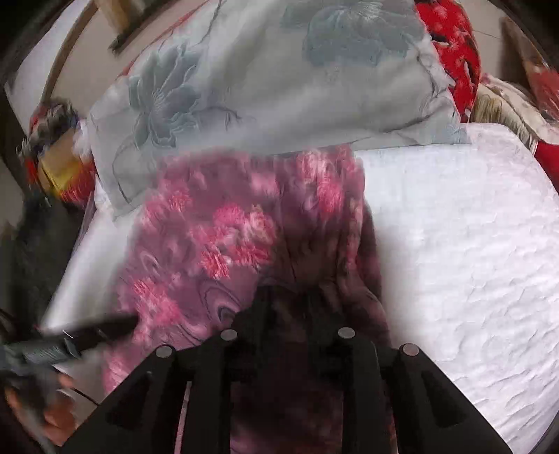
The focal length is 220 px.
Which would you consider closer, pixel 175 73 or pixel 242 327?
pixel 242 327

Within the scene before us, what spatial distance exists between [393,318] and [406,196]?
98mm

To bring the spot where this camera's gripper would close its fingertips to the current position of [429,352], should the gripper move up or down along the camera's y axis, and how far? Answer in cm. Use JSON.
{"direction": "down", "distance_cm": 2.5}

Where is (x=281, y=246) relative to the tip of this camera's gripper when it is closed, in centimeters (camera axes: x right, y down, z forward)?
(-0.2, -3.1, 0.1)

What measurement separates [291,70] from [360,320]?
0.698ft

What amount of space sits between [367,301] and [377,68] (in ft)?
0.650

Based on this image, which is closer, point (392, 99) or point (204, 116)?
point (392, 99)

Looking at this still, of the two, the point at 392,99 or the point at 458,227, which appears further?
the point at 392,99

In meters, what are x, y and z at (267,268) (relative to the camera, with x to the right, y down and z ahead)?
(-0.009, 0.018, 0.125)

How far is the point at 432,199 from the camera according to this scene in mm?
138

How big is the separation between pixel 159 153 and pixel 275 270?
24.8 cm

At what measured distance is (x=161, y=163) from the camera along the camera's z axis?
0.254 meters

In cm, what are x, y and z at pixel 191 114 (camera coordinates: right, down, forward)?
(-11.0, -14.6, 20.6)

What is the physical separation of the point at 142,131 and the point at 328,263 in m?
0.310

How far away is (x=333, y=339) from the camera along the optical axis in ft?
0.243

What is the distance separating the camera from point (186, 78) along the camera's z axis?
0.180 meters

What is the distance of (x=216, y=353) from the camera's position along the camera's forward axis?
0.064 m

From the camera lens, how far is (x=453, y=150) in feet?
0.512

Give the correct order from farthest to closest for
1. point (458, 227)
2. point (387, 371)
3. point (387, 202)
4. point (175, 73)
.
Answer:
1. point (175, 73)
2. point (387, 202)
3. point (458, 227)
4. point (387, 371)

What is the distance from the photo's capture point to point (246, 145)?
8.61 inches

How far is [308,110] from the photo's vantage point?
0.182 metres

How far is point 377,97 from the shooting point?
0.514 ft

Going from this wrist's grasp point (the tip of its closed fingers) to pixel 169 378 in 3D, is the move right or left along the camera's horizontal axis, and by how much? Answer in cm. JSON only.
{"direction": "left", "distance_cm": 3.9}

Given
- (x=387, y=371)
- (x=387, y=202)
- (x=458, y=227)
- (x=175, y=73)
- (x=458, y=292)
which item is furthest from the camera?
(x=175, y=73)

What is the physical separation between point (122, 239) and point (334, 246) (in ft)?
1.140

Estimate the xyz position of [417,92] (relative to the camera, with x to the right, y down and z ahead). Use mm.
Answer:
(130, -141, 141)

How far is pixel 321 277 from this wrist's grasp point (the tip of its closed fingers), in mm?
26
